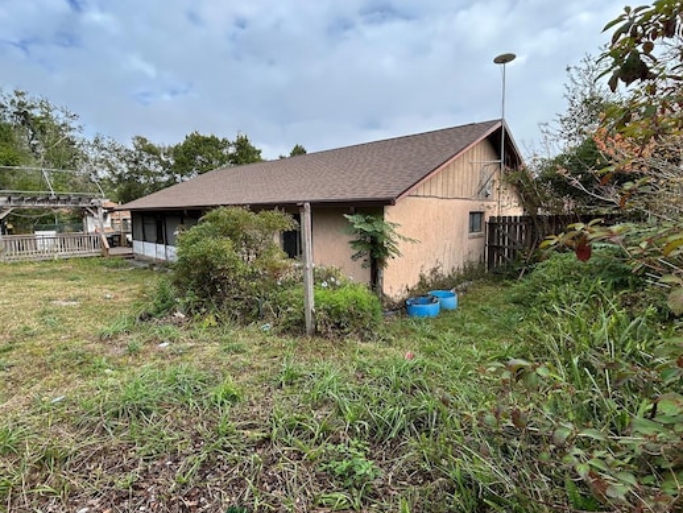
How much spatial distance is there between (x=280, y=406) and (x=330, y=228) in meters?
5.49

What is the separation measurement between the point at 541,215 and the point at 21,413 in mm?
10043

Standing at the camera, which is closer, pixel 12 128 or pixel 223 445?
pixel 223 445

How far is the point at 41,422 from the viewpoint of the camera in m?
2.70

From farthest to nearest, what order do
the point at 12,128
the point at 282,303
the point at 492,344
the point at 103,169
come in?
the point at 103,169 > the point at 12,128 > the point at 282,303 > the point at 492,344

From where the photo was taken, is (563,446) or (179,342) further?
(179,342)

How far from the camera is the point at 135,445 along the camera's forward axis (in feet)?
8.13

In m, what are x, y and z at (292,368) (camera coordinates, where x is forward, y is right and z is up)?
(3.56, -0.50, -1.11)

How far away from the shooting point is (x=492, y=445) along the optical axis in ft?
7.33

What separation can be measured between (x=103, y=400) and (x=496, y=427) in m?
3.02

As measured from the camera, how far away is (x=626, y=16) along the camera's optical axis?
1436 millimetres

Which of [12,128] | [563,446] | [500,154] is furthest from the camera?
[12,128]

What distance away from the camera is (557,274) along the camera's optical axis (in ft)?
19.4

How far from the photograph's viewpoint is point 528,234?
9.31 meters

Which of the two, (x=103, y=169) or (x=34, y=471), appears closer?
(x=34, y=471)

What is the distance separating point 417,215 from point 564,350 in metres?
4.88

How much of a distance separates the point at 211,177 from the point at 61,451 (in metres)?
15.7

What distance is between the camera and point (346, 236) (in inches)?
304

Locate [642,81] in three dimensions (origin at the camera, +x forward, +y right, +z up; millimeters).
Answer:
(1559, 1281, 752)

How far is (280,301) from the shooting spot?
5.73 meters

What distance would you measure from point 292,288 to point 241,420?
3.38m

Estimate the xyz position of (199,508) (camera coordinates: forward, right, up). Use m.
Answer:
(2.07, -0.83, -1.46)

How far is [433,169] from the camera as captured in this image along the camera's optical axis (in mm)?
7489
